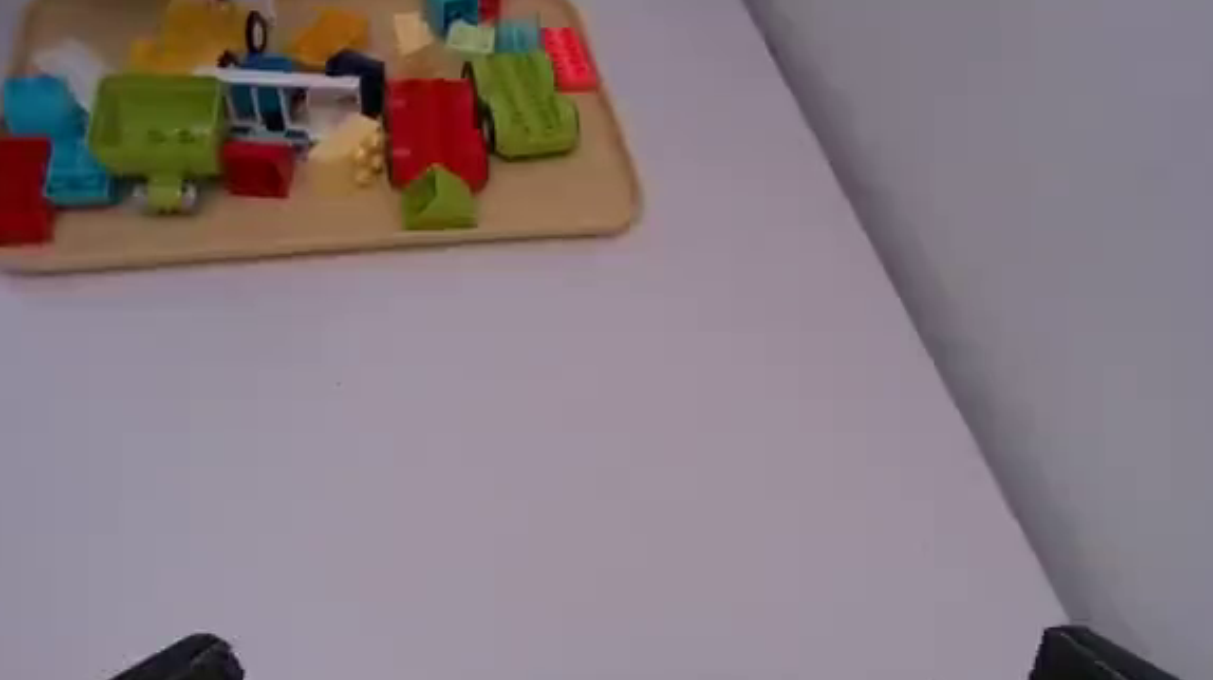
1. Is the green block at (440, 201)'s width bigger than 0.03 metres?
yes
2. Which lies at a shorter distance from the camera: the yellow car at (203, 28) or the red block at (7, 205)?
the red block
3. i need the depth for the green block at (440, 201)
~0.486 metres
